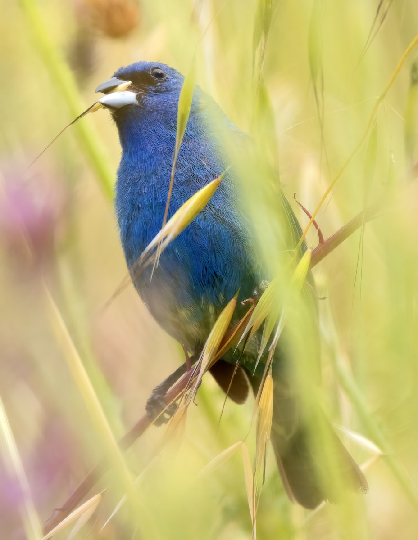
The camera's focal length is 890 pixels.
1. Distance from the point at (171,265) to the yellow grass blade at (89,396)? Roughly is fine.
Roughly 3 in in a straight line.
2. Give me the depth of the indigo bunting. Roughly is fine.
The indigo bunting sits about 11 in away.
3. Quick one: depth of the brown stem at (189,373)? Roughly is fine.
Looks like 8 in.
